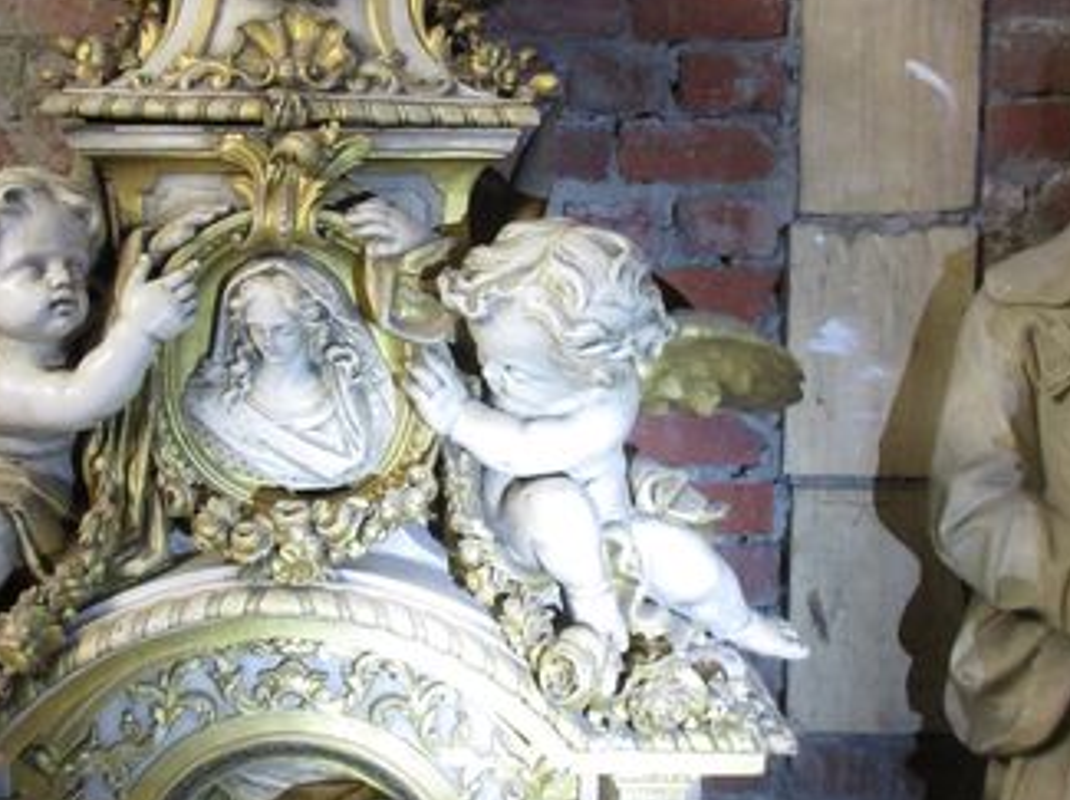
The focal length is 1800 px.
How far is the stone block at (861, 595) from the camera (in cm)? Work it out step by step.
Endpoints: (872, 483), (872, 738)
Actual size ≈ 34.8 cm
Size in the image = 738 - 483 = 255 px
Distance = focal length × actual size / size in the image = 1800 × 34.8 / 255 = 245.6 cm
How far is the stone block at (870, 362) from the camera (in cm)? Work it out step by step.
Endpoints: (870, 228), (870, 481)
Actual size ≈ 34.2 cm
Size in the image = 481 - 228 = 253 px
Distance = focal length × actual size / size in the image = 1800 × 34.2 / 253 = 243.3 cm
